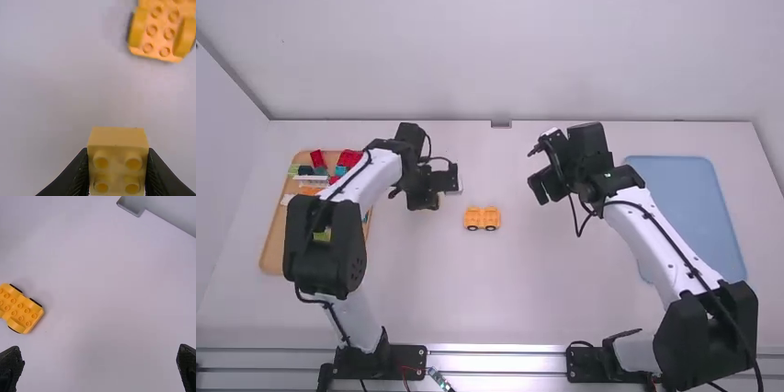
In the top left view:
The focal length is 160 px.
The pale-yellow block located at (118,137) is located 0.013 m from the end effector's fingertips.
